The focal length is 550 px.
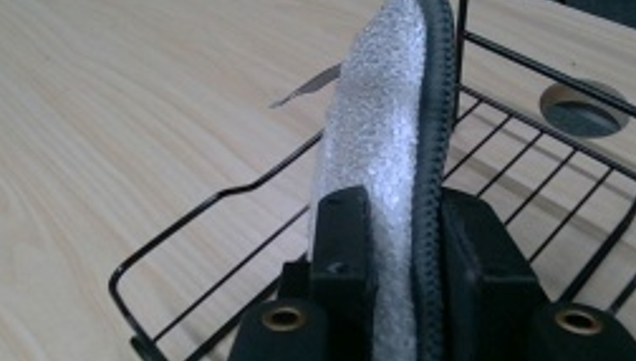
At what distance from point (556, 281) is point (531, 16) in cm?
20.1

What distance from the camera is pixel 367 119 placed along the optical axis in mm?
122

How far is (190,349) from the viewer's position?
0.812 feet

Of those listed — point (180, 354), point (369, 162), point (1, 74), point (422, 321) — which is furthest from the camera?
point (1, 74)

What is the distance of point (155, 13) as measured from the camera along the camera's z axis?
0.432 meters

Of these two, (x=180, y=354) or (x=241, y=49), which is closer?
(x=180, y=354)

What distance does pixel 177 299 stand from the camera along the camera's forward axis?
0.265 meters

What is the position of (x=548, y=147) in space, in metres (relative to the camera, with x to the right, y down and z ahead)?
(0.124, -0.018, 0.289)

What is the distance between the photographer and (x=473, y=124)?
307mm

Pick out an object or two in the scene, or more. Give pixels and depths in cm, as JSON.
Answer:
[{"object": "rack", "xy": [228, 268], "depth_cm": 27.2}, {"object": "slipper", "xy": [384, 142], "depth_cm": 11.1}]

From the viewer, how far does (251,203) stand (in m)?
0.296

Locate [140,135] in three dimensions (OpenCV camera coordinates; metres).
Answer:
(-0.109, -0.028, 0.345)

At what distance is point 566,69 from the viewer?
32.7 cm

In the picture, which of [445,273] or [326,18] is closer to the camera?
[445,273]

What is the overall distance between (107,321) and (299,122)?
0.151m

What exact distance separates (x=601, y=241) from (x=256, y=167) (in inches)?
7.19

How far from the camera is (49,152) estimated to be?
34.7 centimetres

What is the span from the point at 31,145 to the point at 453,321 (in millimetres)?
340
